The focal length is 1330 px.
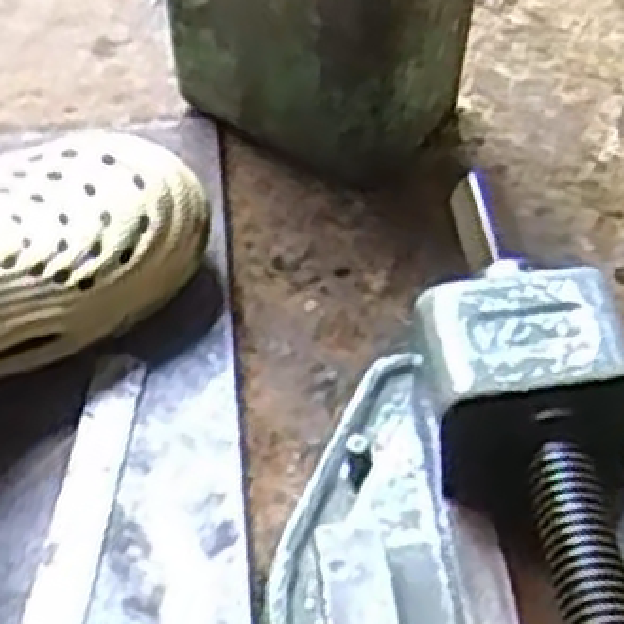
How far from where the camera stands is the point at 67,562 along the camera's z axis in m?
0.562

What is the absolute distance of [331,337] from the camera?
0.656 metres

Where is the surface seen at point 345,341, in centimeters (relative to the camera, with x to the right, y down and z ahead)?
(1.6, 1.4, 65.6)

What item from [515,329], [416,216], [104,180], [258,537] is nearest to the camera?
[515,329]

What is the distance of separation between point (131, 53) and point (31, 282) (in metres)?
0.262

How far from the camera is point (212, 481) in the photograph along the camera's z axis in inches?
23.17

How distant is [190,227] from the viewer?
0.638m

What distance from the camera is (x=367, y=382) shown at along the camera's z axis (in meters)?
0.589

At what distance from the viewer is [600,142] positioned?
2.421 feet

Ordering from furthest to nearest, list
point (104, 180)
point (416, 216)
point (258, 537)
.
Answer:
point (416, 216), point (104, 180), point (258, 537)

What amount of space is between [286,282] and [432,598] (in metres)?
0.230

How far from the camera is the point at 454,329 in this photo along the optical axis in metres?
0.487

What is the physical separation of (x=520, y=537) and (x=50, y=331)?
241mm

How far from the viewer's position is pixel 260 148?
29.45 inches

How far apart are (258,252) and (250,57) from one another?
4.05 inches

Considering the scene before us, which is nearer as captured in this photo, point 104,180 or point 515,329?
point 515,329

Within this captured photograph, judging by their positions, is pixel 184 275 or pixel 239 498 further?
pixel 184 275

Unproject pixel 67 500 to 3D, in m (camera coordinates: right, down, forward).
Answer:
(-0.104, 0.080, 0.578)

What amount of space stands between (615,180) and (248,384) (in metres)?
0.238

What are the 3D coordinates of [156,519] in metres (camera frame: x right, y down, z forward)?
(-0.066, 0.088, 0.575)

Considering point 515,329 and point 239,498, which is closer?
point 515,329

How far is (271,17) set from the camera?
664mm

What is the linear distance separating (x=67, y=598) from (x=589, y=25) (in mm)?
471
